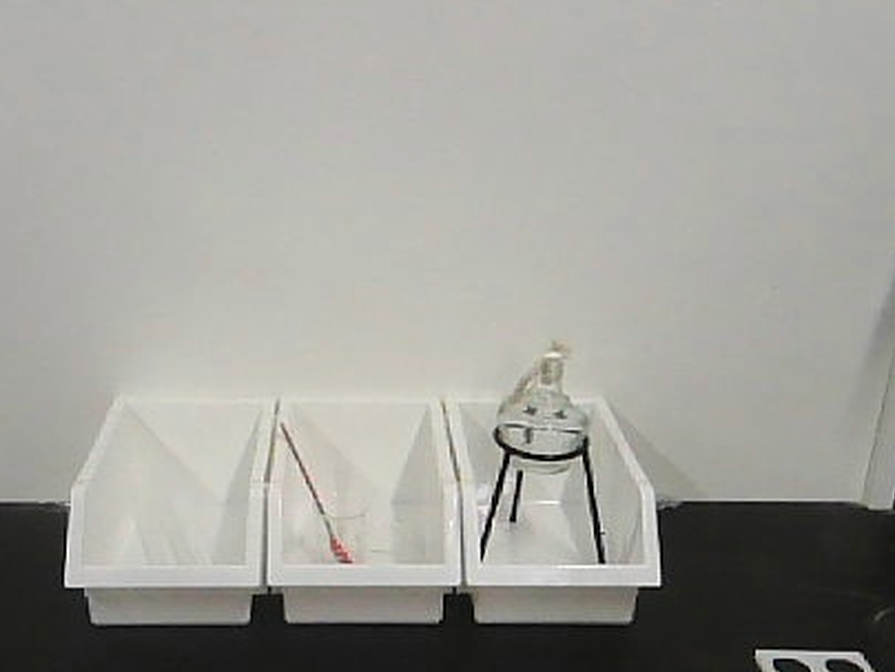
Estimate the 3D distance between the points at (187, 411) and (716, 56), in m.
0.56
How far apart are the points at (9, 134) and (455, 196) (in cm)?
39.3
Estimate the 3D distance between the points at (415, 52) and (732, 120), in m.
0.28
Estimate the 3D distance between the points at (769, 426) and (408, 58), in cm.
49.3
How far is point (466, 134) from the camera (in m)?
0.94
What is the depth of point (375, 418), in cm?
104.0
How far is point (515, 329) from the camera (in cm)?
101.5
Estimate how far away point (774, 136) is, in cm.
95.0
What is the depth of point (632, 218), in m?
0.97
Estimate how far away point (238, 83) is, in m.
0.93
